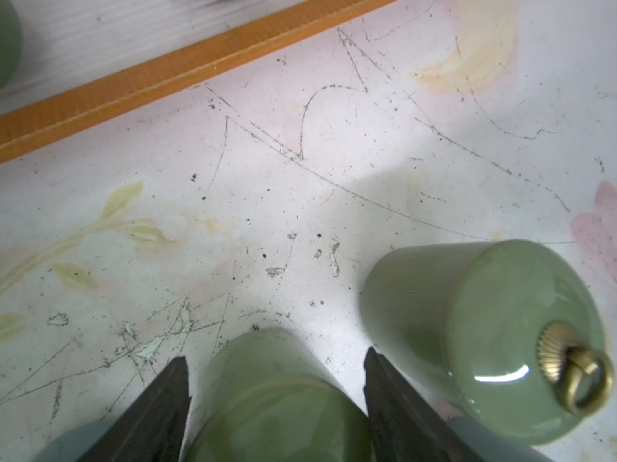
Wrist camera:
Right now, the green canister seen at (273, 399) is 0.4 in from the gripper tips.
